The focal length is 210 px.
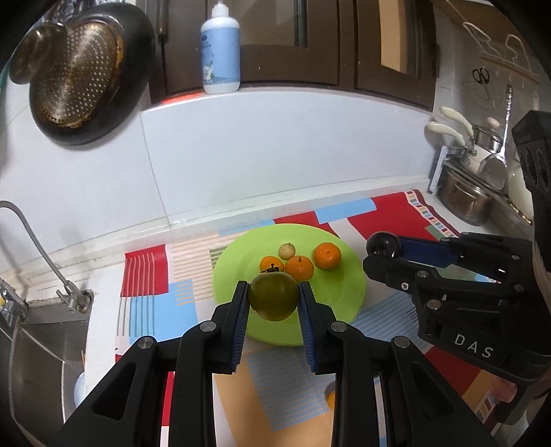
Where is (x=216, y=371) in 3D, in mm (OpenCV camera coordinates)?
(-22, 53, 67)

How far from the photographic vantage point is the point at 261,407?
17.0 centimetres

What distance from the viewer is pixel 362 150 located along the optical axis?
39.2 centimetres

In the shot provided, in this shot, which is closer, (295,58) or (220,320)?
(220,320)

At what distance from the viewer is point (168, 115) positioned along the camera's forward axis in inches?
9.49

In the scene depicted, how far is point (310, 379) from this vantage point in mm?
194

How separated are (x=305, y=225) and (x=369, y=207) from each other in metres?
0.179

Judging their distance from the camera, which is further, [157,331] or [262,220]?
[262,220]

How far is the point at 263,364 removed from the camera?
0.212 metres

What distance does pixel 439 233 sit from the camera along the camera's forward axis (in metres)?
0.385

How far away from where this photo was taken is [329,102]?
307mm

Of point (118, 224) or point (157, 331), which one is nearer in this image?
point (157, 331)

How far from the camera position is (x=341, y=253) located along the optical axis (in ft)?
1.005

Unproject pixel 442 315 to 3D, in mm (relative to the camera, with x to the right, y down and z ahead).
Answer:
(69, 33, 61)

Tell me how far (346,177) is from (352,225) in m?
0.104

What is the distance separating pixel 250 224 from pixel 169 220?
148mm

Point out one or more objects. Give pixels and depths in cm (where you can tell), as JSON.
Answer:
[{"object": "strainer", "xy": [79, 76]}, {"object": "round olive-green fruit", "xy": [274, 299], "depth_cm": 10.6}, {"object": "small pale round fruit", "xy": [287, 250], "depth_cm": 32.0}, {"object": "lime green plate", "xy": [341, 296], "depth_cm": 27.1}, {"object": "blue soap bottle", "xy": [220, 48]}, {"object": "dark avocado", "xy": [382, 242], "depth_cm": 12.8}]

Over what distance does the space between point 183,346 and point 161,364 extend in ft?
0.044
